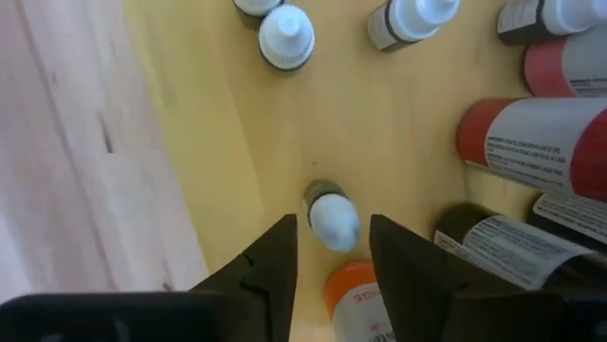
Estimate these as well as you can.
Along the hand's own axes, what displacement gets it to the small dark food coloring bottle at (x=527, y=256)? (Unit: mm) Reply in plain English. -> Estimate: 68 millimetres to the right, 9 millimetres down and 5 millimetres back.
